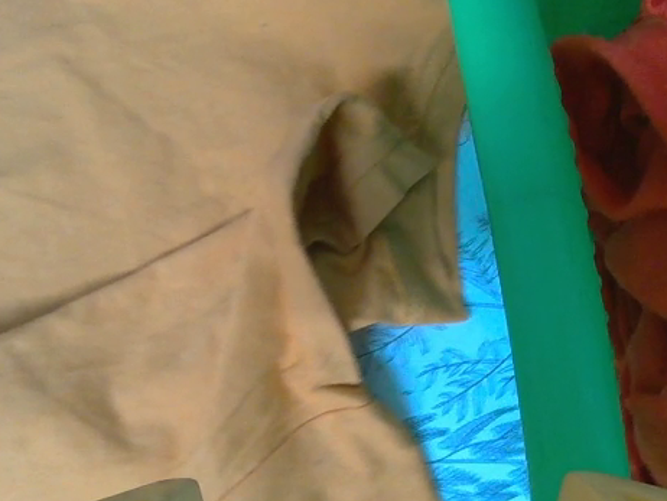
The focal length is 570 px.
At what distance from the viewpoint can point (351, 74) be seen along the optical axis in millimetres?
230

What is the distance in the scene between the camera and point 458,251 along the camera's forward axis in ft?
0.66

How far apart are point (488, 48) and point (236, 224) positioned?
131 mm

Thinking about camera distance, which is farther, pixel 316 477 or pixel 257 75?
pixel 257 75

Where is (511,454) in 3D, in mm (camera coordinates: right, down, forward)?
(60, 68, 181)

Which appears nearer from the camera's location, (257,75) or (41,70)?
(257,75)

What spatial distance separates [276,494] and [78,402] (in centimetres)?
8.7

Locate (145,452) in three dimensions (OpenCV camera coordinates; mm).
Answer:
(-70, 76, 211)

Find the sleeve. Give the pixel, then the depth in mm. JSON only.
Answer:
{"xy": [374, 217], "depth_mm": 195}

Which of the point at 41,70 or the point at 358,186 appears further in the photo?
the point at 41,70

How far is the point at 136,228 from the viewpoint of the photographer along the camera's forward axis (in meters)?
0.24

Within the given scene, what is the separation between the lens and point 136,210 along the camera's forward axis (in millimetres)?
238

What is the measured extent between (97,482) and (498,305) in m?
0.16

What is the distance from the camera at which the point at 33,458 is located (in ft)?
0.72

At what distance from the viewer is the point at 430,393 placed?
192 mm

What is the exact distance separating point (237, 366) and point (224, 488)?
4.4 cm

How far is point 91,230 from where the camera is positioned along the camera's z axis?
9.48 inches

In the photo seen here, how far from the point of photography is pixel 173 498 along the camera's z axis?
81mm
